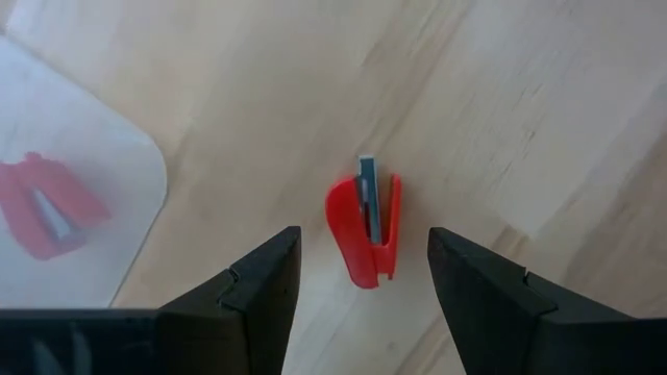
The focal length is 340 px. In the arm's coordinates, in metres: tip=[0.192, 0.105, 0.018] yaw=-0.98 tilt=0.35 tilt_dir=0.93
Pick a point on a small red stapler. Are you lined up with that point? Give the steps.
Small red stapler: pixel (354, 245)
Where the gripper would land: (367, 244)
Gap right in the image ≈ -0.005 m
Gap up in the image ≈ 0.000 m
Image right, in the arm's axes = (cos(yaw), sin(yaw)) = (cos(-0.98), sin(-0.98)) = (0.557, -0.830)
Image up, in the arm's axes = (-sin(yaw), cos(yaw)) = (0.830, 0.557)
Move = gap right × image right + gap up × image up = -0.005 × (0.557, -0.830) + 0.000 × (0.830, 0.557) = (-0.003, 0.004) m
Goal = tip + move = (0.192, 0.105) + (-0.003, 0.004) = (0.189, 0.109) m
Length of the move = √((-0.003)² + 0.004²) = 0.005 m
Lined up (within 0.02 m)? 0.005 < 0.02, so yes
